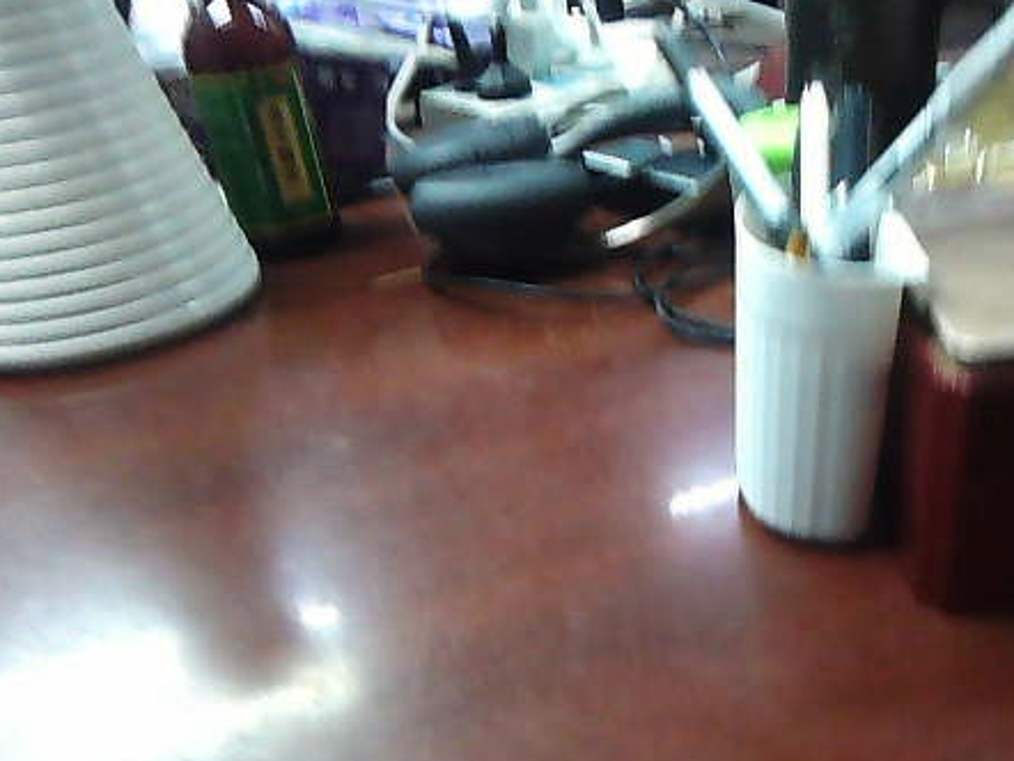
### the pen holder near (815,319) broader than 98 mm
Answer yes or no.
no

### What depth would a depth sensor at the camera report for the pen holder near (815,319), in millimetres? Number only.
305

